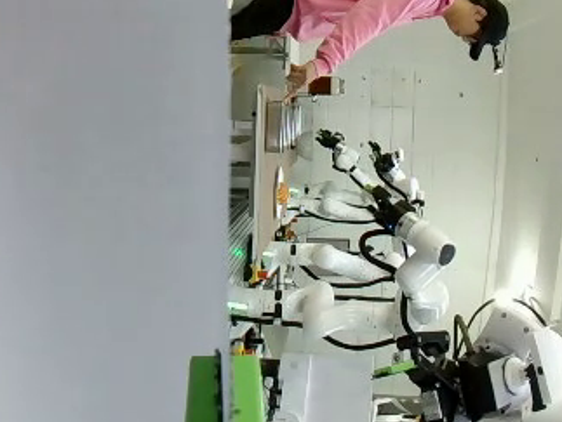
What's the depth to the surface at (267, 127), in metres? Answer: ~2.073 m.
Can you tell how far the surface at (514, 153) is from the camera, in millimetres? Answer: ~5070 mm.
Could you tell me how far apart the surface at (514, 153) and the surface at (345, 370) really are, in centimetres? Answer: ~333.6 cm.
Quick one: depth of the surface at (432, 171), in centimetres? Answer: ~545.1 cm.
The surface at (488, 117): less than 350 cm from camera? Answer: No.
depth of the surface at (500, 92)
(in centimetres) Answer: ~527.7 cm.
